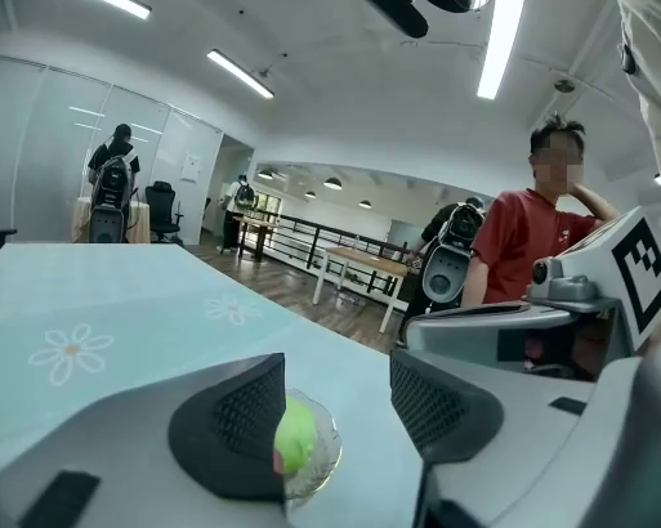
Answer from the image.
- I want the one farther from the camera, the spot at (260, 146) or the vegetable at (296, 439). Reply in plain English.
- That's the spot at (260, 146).
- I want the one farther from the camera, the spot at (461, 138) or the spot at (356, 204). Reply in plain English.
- That's the spot at (356, 204).
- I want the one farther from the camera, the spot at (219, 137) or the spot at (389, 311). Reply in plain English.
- That's the spot at (219, 137).
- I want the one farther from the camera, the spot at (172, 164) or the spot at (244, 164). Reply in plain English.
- That's the spot at (244, 164).
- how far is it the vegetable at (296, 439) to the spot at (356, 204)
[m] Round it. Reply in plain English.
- It's about 4.2 metres.
